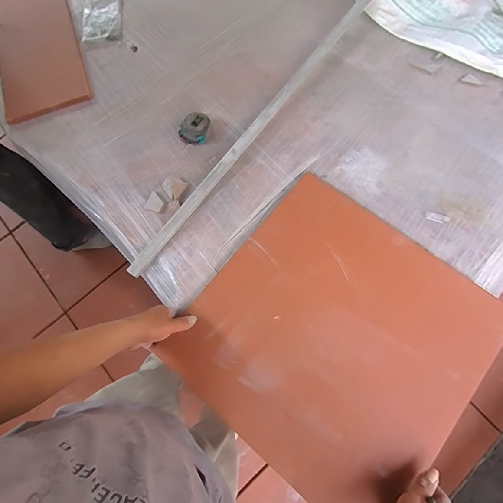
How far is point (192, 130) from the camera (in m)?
0.698
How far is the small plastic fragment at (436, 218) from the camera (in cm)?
64.2
